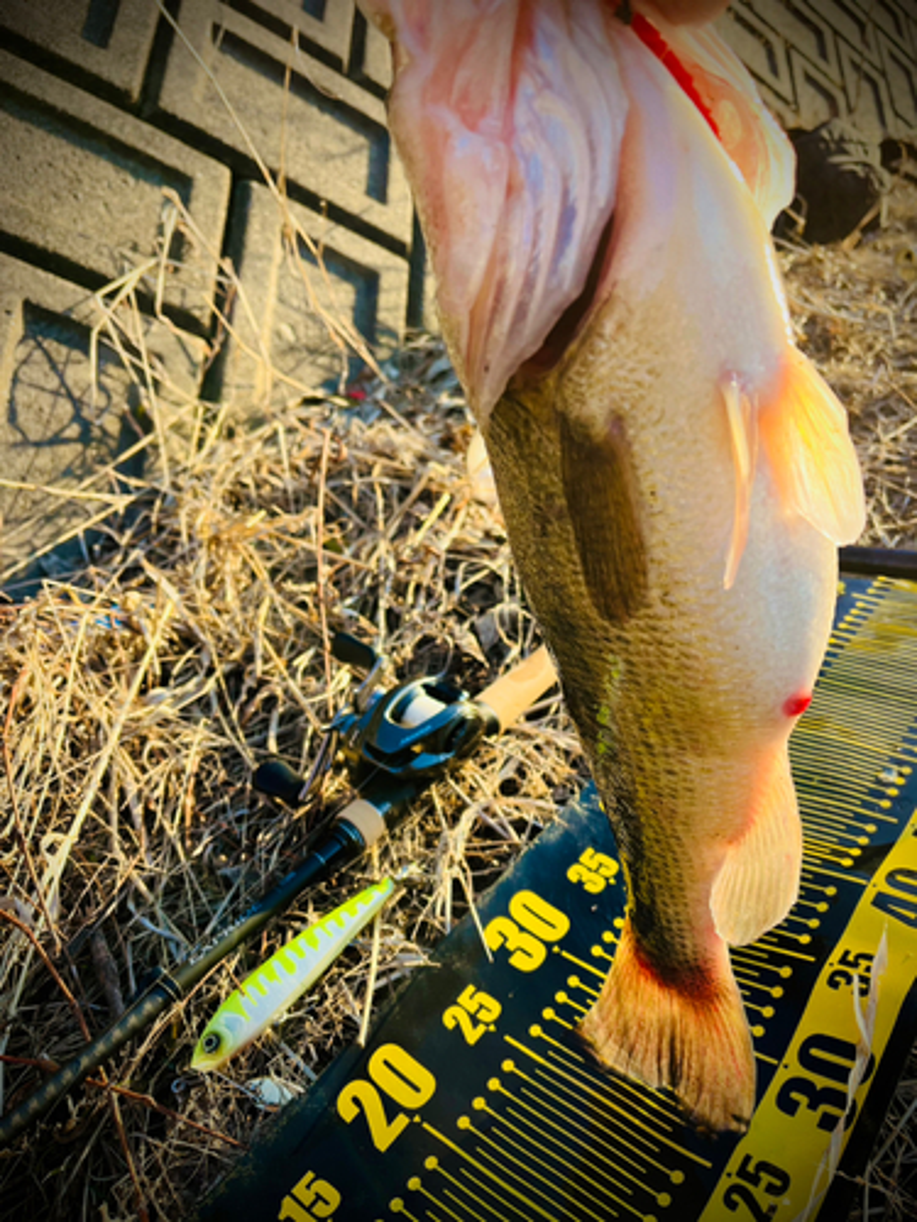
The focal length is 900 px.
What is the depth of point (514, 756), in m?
0.545
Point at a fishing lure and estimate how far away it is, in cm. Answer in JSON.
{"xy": [287, 976], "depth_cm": 40.6}
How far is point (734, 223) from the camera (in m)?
0.232
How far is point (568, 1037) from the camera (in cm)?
39.8
